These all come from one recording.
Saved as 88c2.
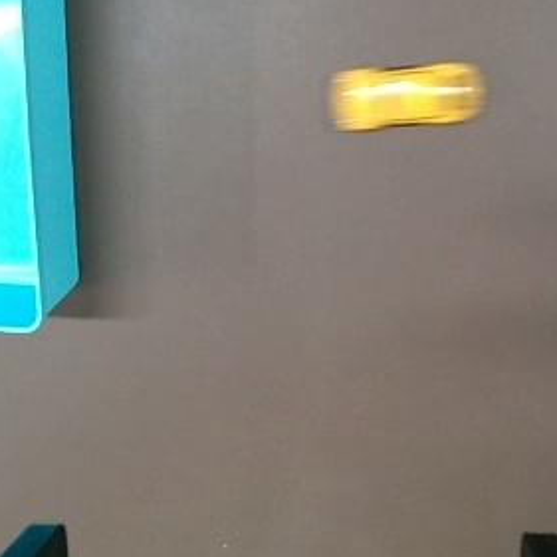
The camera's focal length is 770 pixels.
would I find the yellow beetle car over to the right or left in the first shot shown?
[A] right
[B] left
A
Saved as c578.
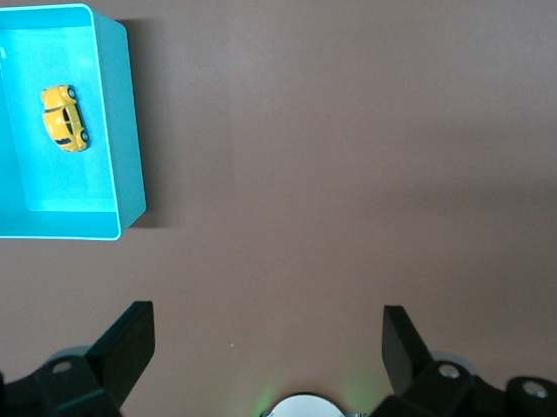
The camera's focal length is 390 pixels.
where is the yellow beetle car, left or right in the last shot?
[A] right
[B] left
B
